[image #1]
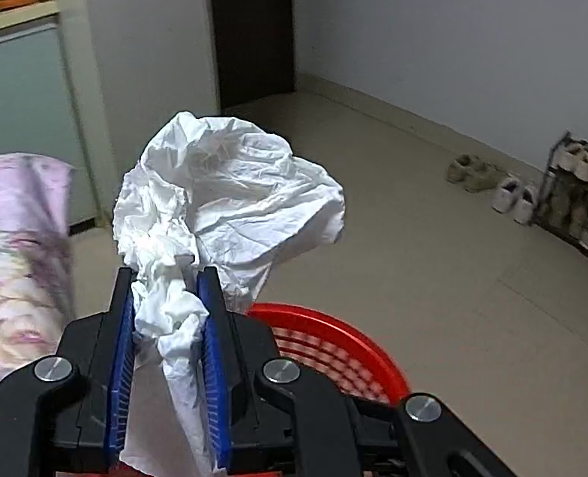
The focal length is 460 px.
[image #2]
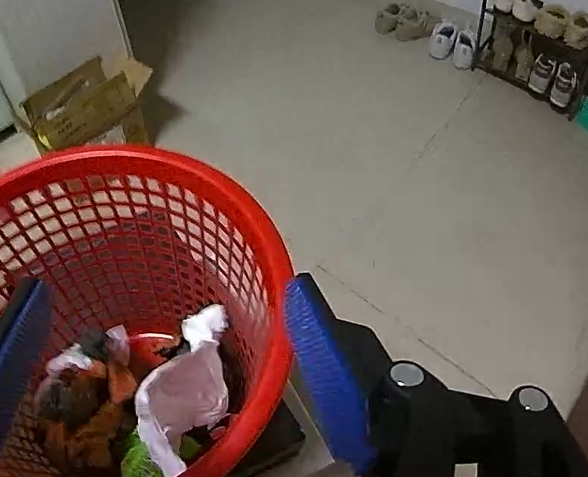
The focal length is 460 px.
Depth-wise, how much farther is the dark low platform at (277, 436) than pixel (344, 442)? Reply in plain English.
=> Relative to the camera, the dark low platform at (277, 436) is deeper than pixel (344, 442) by 0.249 m.
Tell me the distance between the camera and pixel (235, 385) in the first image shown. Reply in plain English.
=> The camera's distance to pixel (235, 385) in the first image shown comes out to 0.078 m.
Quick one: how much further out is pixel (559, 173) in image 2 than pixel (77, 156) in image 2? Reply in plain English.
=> Pixel (559, 173) in image 2 sits deeper in the scene than pixel (77, 156) in image 2, by 0.897 m.
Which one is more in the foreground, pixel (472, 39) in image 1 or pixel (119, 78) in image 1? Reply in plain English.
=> Comparing pixel (472, 39) in image 1 with pixel (119, 78) in image 1, the nearer to the camera is pixel (119, 78) in image 1.
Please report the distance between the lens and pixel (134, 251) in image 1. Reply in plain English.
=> By my estimate, pixel (134, 251) in image 1 is 0.116 m from the camera.
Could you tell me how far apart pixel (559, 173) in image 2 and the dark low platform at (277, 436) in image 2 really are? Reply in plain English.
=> The direct distance between pixel (559, 173) in image 2 and the dark low platform at (277, 436) in image 2 works out to 1.144 m.
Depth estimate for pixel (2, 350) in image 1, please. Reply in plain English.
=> From the lens, pixel (2, 350) in image 1 is about 0.262 m away.
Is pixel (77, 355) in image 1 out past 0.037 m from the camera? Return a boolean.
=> true
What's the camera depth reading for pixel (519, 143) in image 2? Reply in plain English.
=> Pixel (519, 143) in image 2 appears at a camera distance of 1.202 m.
